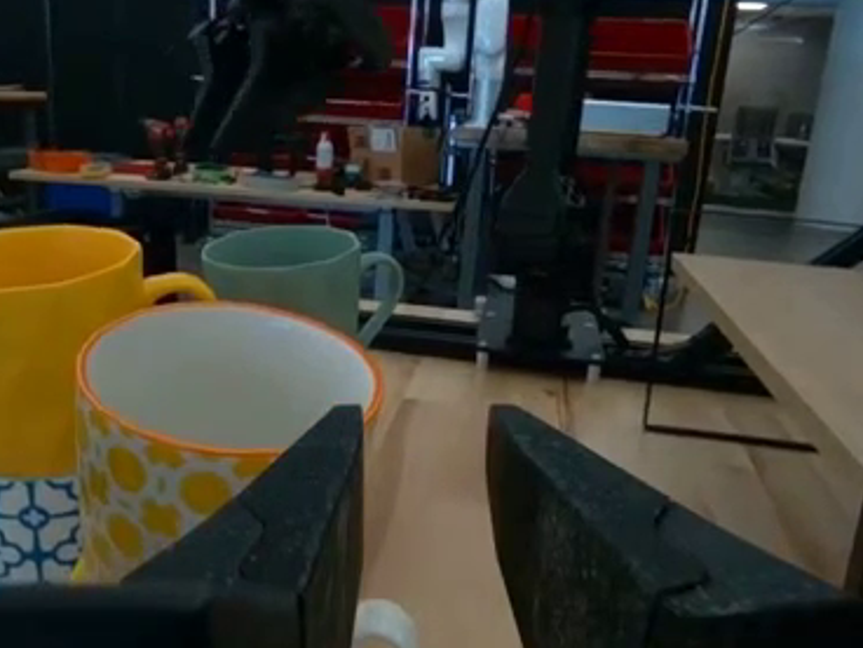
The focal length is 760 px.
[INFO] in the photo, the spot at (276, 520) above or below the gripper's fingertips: Below.
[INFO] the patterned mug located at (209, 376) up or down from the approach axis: Down.
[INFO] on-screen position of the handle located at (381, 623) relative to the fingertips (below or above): Below.
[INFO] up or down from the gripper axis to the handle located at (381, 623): Down.
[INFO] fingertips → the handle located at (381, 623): 15.5 cm.
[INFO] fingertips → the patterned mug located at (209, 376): 14.3 cm.
